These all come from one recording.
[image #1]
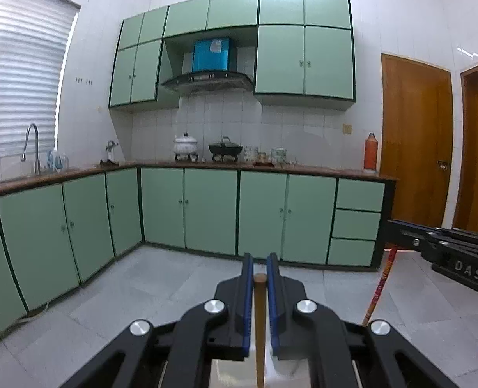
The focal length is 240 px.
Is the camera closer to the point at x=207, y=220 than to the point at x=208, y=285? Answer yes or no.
No
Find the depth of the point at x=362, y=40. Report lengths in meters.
Around 1.8 m
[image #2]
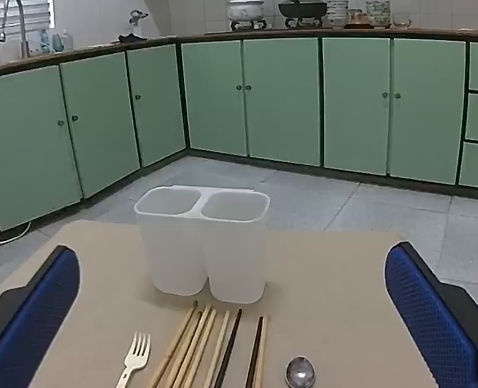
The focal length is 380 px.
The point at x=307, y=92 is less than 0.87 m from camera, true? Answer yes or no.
No
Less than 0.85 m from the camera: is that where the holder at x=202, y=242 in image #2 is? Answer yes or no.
Yes
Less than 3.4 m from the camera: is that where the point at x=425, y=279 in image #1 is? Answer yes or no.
Yes
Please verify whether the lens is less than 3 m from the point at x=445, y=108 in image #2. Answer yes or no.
Yes
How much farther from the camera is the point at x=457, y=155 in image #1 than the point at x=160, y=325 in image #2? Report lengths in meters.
1.3 m
